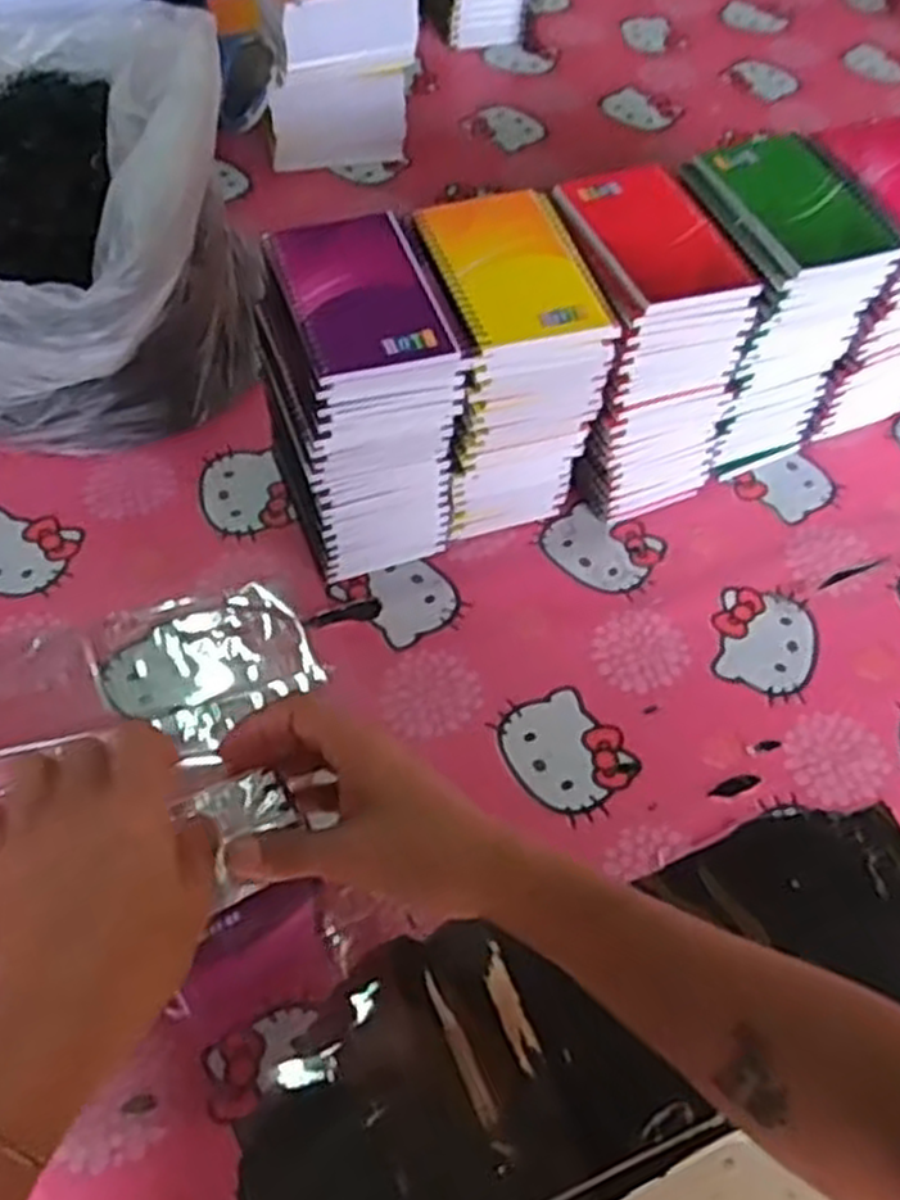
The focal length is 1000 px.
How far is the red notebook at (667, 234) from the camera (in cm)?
62.4
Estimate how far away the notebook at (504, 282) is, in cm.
59.9
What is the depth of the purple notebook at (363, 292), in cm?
57.5
